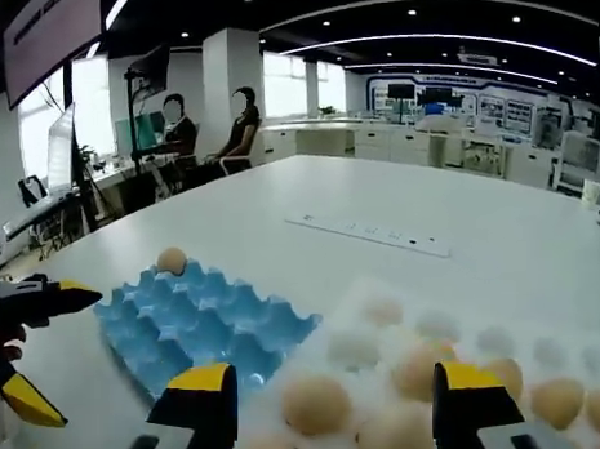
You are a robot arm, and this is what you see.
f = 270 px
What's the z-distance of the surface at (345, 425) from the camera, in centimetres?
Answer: around 12.3 cm
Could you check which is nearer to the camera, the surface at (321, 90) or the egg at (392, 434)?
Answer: the egg at (392, 434)
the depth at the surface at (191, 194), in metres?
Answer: around 0.773 m
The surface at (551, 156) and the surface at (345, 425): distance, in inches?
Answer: around 105.4 in
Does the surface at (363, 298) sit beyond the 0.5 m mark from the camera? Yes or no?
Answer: no
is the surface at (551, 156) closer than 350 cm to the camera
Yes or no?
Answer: yes
